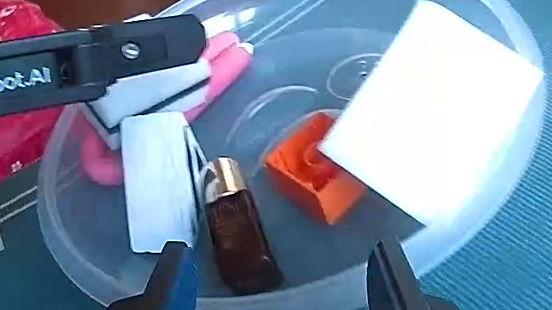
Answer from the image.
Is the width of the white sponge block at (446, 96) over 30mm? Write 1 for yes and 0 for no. 1
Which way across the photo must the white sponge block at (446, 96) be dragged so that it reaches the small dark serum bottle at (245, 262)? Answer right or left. Left.
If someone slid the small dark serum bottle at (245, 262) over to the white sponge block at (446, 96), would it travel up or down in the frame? Up.
